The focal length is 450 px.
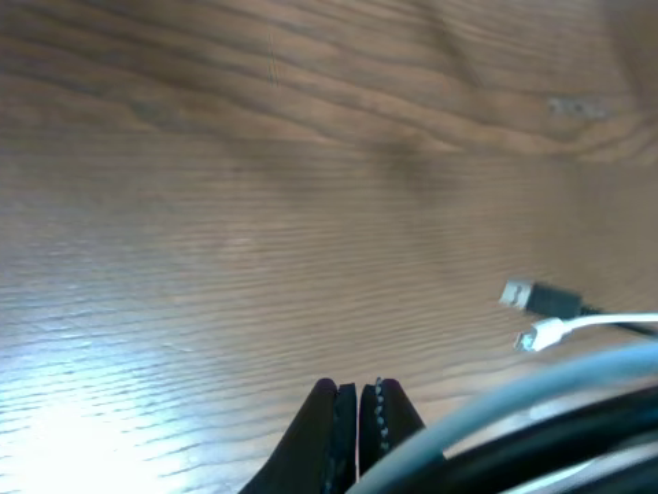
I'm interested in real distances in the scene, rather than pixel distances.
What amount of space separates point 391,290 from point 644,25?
0.396 m

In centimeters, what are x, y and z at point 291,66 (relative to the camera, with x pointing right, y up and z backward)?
(-2.0, 9.7, -24.1)

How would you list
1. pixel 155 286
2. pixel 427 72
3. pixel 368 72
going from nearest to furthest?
1. pixel 155 286
2. pixel 368 72
3. pixel 427 72

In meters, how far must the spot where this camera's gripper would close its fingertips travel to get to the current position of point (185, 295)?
0.148

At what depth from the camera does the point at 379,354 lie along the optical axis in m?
0.283

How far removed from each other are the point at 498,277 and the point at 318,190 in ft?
0.549

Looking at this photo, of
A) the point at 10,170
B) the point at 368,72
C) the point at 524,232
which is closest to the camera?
the point at 10,170

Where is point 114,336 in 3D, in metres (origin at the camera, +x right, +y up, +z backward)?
(-0.097, -0.041, -0.208)

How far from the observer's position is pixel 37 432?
196 mm

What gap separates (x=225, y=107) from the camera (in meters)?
0.226

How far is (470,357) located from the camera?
0.325 m

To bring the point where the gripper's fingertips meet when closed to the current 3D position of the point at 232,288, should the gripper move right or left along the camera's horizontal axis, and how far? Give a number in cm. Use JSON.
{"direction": "left", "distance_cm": 5.5}

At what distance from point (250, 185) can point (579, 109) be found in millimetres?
307

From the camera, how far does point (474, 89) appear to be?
1.017 feet

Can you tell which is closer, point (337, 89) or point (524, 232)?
point (337, 89)

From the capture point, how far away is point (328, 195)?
0.846 ft

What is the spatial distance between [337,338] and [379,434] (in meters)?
0.196

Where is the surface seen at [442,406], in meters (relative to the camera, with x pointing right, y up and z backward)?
(0.081, -0.114, -0.313)

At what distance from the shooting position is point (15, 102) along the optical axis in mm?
185

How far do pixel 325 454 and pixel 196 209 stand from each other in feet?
0.579

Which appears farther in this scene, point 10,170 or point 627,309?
point 627,309

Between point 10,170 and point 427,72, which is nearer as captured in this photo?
point 10,170

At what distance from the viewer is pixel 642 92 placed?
1.399 ft

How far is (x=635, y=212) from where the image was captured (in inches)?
17.04

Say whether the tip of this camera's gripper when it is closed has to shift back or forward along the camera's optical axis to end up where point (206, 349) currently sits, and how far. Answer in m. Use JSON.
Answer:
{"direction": "forward", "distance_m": 0.134}

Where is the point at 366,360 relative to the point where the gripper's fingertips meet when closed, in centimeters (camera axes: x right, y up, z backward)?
(1.9, -3.7, -18.3)

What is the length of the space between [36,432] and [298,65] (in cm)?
21.3
